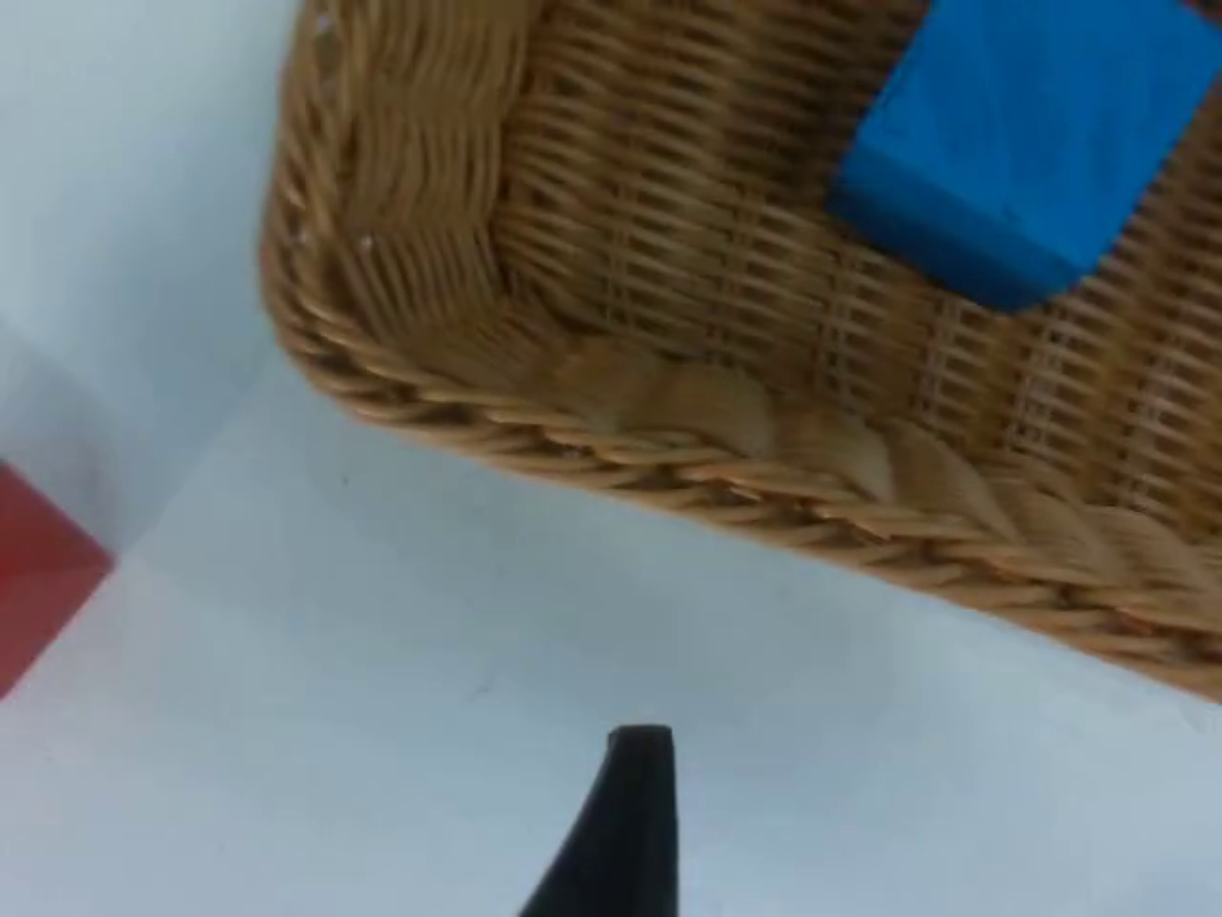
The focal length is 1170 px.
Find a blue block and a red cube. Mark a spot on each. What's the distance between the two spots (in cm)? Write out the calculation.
Blue block: pixel (1024, 146), depth: about 21.8 cm
Red cube: pixel (37, 574), depth: about 26.5 cm
Offset across the image: about 22.1 cm
Depth offset = 26.5 - 21.8 = 4.7 cm
Distance = sqrt(offset across the image^2 + depth offset^2) = sqrt(22.1^2 + 4.7^2) = 22.6 cm
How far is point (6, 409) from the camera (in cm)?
29.8
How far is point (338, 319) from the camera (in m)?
0.228
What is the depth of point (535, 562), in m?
0.289
